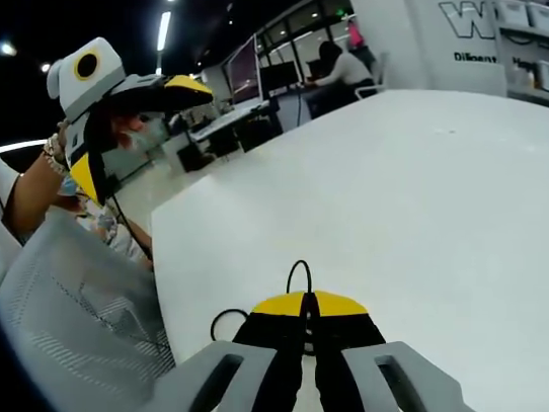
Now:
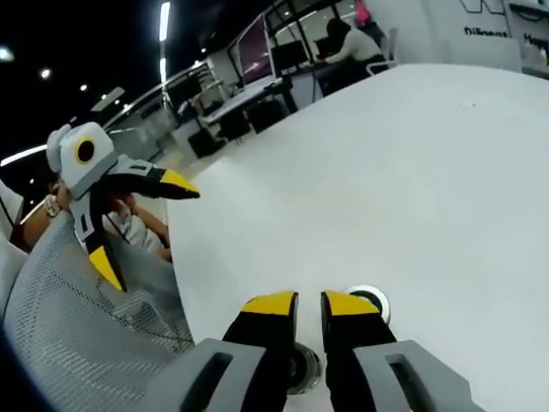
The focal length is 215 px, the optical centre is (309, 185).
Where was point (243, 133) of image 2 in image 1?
[232, 150]
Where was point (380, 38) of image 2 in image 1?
[370, 62]
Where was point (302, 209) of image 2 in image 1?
[282, 227]
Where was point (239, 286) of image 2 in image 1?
[219, 298]
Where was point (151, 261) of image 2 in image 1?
[134, 269]
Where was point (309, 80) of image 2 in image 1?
[296, 103]
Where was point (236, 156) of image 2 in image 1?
[223, 173]
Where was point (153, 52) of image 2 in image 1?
[150, 61]
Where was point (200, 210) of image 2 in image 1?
[185, 221]
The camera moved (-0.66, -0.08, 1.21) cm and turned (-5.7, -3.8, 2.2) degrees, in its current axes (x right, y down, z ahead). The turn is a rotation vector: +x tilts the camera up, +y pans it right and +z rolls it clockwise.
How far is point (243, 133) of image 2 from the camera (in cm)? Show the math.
Same point in image 1: (232, 150)
Lens distortion: small
With the camera's turn undone = (232, 150) rotated by (5.7, 3.8, -2.2) degrees = (245, 131)
Shift in x = 245 - 243 = 2 px, too small to triangulate
Depth ~ 328.8 cm
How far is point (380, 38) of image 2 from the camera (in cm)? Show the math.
Same point in image 1: (370, 62)
Lens distortion: too large to triangulate
Depth ~ 183.5 cm
